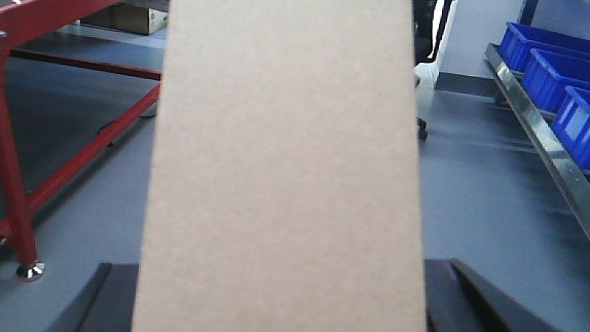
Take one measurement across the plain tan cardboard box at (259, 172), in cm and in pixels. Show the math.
Physical size: about 4.3 cm
Edges: (151, 172), (416, 172)
Apparent size = 416 - 151 = 265 px
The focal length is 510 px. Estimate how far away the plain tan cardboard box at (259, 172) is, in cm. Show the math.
Depth = focal length * physical size / apparent size = 510 * 4.3 / 265 = 8.3 cm
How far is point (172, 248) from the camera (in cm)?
7.8
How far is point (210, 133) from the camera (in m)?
0.083
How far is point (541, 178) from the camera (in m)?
2.342
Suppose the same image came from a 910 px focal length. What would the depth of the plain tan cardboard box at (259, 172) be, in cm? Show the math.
Depth = focal length * physical size / apparent size = 910 * 4.3 / 265 = 14.8 cm
